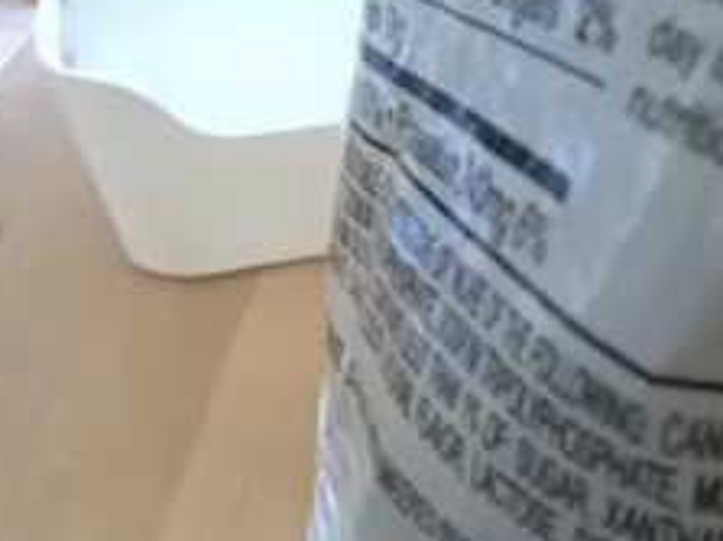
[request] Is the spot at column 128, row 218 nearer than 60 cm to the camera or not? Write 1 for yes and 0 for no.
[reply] 1
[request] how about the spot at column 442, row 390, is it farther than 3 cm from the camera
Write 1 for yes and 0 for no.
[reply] 1
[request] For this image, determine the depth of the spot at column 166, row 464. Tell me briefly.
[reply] It's 31.4 cm away.
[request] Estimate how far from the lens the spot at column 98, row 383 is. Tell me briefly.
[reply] That's 34.2 cm.
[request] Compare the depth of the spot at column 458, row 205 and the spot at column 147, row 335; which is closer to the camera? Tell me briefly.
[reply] The spot at column 458, row 205 is closest.
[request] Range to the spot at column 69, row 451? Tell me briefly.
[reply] Looks like 32.1 cm.
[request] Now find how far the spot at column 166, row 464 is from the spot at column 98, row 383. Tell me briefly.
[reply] Best guess: 4.1 cm.
